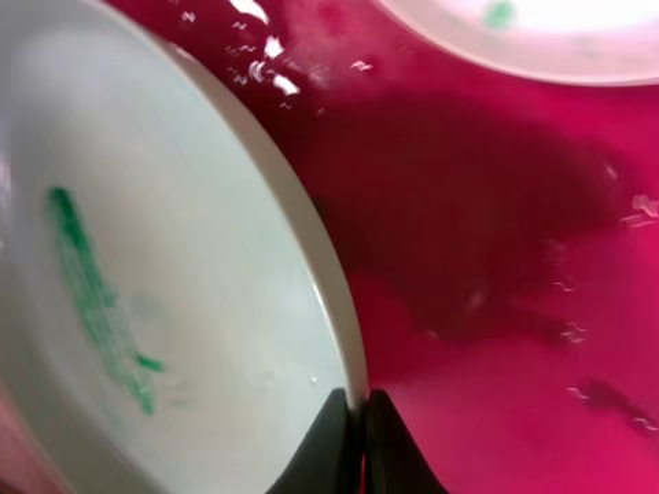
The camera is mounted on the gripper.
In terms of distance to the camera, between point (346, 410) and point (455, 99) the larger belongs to point (455, 99).
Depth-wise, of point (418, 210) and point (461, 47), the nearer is point (461, 47).
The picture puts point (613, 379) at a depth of 13.9 cm.
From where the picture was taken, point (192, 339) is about 14.2 cm away.
